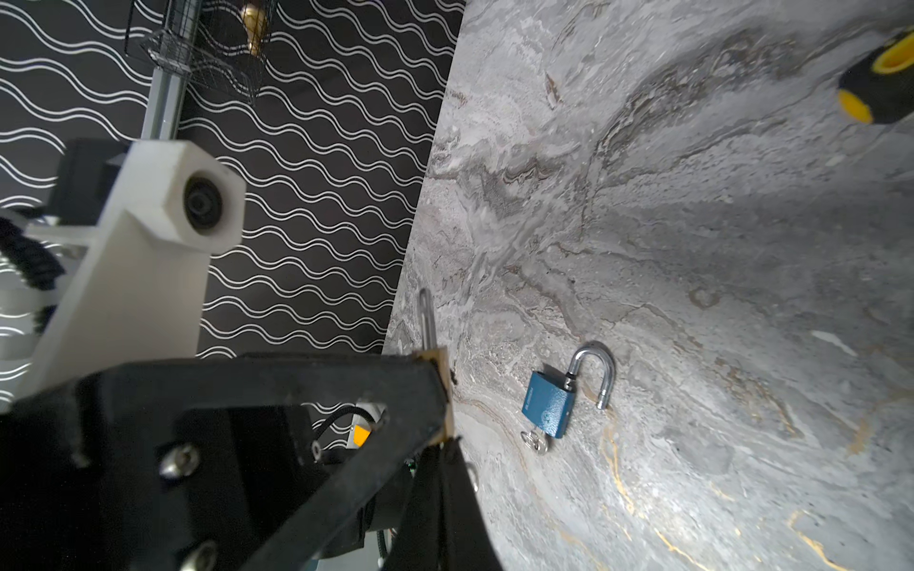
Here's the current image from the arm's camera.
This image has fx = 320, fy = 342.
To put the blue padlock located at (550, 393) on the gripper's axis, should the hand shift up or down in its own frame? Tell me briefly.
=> You'd move down.
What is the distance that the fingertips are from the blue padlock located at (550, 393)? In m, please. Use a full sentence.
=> The blue padlock located at (550, 393) is located 0.175 m from the end effector's fingertips.
